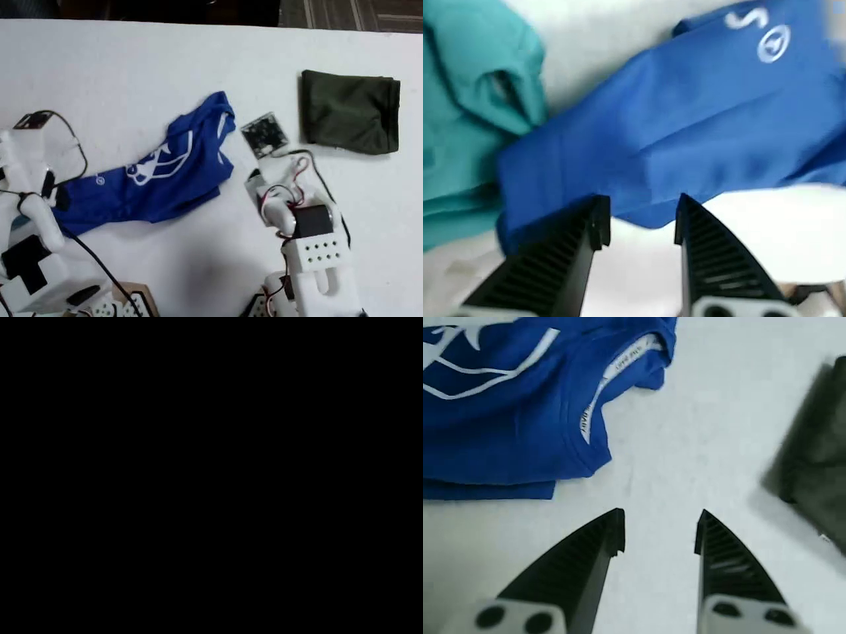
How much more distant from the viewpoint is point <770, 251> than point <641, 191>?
0.047 m

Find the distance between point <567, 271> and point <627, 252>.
0.104 m

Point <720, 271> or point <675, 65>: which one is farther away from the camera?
point <675, 65>

